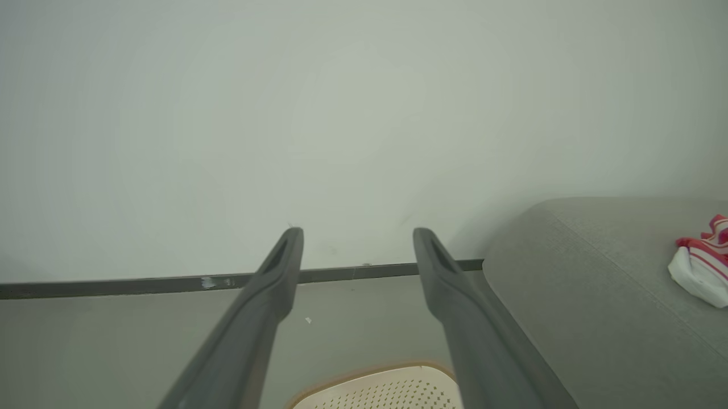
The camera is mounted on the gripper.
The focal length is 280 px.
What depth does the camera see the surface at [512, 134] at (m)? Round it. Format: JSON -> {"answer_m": 0.60}
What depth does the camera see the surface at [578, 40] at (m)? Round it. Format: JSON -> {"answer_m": 0.50}
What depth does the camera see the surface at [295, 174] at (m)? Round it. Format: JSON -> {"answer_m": 0.54}
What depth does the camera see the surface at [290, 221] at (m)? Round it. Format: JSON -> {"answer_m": 0.61}
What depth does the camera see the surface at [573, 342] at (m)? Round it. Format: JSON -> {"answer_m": 0.46}
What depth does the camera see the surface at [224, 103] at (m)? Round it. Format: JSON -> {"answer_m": 0.44}
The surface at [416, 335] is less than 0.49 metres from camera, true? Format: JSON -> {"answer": false}
